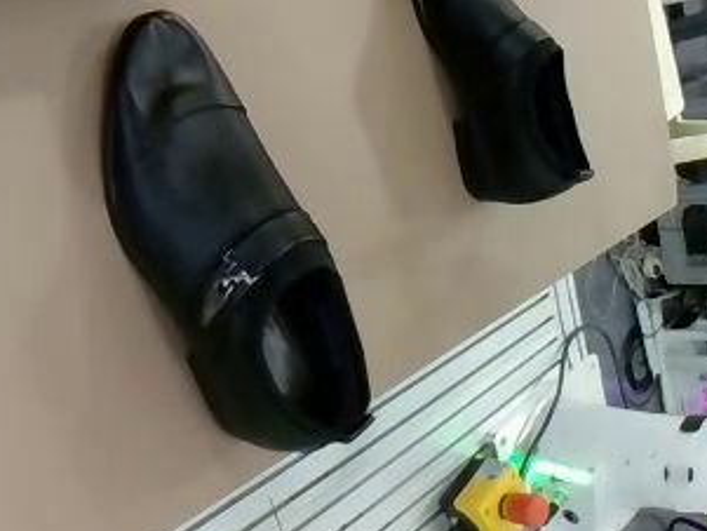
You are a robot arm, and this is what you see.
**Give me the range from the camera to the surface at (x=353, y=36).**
Maybe 62cm.

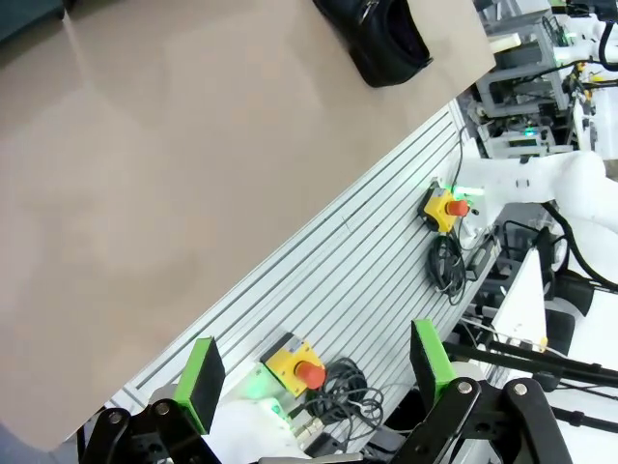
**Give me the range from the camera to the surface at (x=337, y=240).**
Maybe 66cm.

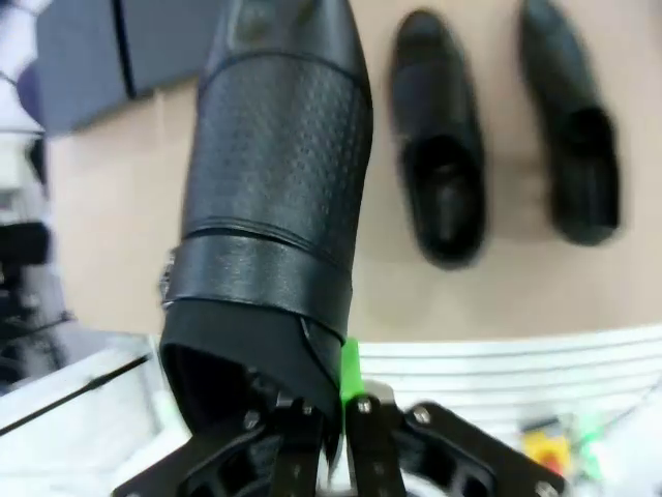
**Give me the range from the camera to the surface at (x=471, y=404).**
Maybe 54cm.

